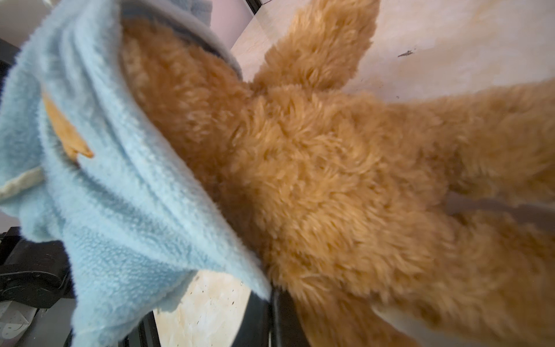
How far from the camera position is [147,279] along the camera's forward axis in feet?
0.29

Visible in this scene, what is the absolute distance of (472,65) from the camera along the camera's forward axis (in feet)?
0.56

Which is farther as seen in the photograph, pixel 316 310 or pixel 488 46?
pixel 488 46

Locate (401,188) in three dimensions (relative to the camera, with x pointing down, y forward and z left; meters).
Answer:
(0.009, 0.071, -0.048)

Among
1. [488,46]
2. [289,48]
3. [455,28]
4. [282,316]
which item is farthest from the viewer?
[455,28]

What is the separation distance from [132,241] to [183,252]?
19mm

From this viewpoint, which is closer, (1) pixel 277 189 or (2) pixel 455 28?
(1) pixel 277 189

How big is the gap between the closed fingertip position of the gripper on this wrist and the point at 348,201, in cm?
5.4

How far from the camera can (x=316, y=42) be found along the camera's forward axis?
0.339 ft

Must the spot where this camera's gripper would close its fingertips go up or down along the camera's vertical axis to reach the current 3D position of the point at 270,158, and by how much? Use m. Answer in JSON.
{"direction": "up", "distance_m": 0.053}

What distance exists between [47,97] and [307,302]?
10.6 cm

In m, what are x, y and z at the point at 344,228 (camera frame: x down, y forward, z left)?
(0.022, 0.070, -0.027)

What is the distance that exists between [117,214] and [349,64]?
0.13m

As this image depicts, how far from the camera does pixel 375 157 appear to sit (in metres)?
0.07

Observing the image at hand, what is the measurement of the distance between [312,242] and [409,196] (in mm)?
39

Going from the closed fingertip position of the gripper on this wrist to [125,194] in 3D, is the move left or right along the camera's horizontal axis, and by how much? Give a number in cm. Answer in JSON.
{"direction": "left", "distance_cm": 4.9}

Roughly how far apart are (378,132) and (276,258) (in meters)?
0.06

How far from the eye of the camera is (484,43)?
0.17 meters

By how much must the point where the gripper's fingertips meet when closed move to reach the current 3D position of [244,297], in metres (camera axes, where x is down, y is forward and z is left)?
(0.073, 0.099, 0.024)

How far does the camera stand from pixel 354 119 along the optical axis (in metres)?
0.08

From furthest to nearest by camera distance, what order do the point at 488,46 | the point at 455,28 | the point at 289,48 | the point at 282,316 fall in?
the point at 455,28 → the point at 488,46 → the point at 289,48 → the point at 282,316

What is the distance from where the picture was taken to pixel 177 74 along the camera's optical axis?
0.217ft

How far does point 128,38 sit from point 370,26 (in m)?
0.11

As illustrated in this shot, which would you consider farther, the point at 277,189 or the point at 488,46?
the point at 488,46

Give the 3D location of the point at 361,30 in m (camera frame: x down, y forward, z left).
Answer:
(-0.067, 0.104, -0.049)

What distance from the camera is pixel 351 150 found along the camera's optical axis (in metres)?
0.07

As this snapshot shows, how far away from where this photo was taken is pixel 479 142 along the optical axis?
0.273 ft
